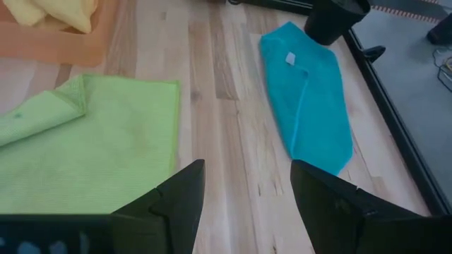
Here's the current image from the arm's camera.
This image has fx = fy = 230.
**How far should the fingers shift up or down, in the wrist frame, to be in line with the small white tag at <291, 56>? Answer in a sentence.**
In the wrist camera image, the vertical offset of the small white tag at <291, 56> from the gripper's pointing line is 3.1 centimetres up.

**Compute the depth of the teal towel at <305, 90> in camera coordinates. Tell me briefly.**
The depth of the teal towel at <305, 90> is 44.2 centimetres.

**The small white tag at <291, 56> — how far ahead of the fingertips along the approach axis? Answer in a sentence.**
The fingertips would draw even with the small white tag at <291, 56> after a forward move of 37.8 centimetres.

